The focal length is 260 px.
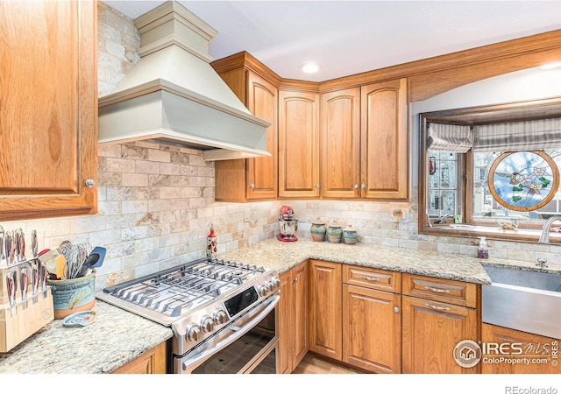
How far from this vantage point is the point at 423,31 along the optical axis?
66.2 inches

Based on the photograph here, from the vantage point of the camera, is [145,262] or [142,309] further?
[145,262]

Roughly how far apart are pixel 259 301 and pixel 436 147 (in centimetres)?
193

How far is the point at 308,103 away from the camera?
2.47m

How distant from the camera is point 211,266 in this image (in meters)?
1.80

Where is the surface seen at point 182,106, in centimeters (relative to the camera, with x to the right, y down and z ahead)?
(-44, -41, 117)

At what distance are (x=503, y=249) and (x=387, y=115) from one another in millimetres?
1369

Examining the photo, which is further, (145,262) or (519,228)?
(519,228)

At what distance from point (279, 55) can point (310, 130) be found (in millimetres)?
732

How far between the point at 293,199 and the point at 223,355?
1451 mm

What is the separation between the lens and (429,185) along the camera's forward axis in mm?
2264

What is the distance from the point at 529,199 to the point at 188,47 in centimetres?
272

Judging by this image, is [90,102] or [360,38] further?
[360,38]

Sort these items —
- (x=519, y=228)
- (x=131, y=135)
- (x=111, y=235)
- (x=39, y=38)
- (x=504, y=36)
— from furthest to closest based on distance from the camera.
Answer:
(x=519, y=228) > (x=504, y=36) > (x=111, y=235) > (x=131, y=135) > (x=39, y=38)

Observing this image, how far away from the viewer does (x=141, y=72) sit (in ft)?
4.50

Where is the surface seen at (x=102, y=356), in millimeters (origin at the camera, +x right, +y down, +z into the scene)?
(-585, 527, 853)

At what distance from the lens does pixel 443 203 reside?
7.49 ft

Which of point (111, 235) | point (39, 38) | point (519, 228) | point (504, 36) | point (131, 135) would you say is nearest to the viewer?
point (39, 38)

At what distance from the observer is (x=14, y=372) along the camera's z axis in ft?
2.54

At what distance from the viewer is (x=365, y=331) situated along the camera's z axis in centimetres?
199

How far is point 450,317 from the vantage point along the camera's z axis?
1694 millimetres

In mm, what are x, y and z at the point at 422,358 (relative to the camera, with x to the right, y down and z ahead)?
(971, 1109, 1775)

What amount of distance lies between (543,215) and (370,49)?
73.0 inches
